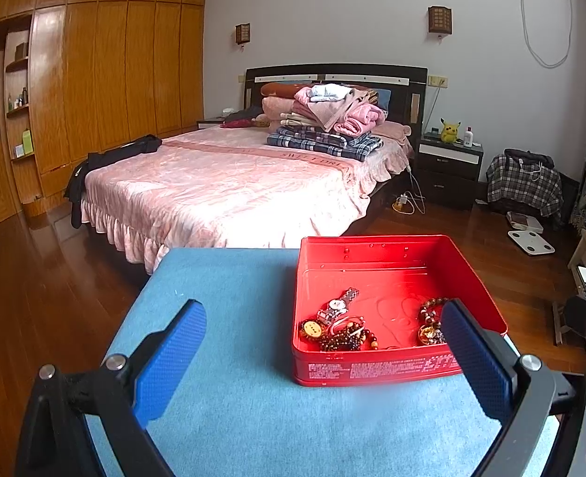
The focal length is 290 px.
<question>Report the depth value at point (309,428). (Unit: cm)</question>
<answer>Roughly 24.6 centimeters</answer>
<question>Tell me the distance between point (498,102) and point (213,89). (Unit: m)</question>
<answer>Roughly 3.207 meters</answer>
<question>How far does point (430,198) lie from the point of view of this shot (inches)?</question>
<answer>Roughly 76.5 inches</answer>
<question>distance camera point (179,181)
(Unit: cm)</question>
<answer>Roughly 106.6 centimeters</answer>
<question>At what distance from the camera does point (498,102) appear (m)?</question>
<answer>Roughly 1.636 meters</answer>
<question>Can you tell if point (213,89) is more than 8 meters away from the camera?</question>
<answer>No</answer>
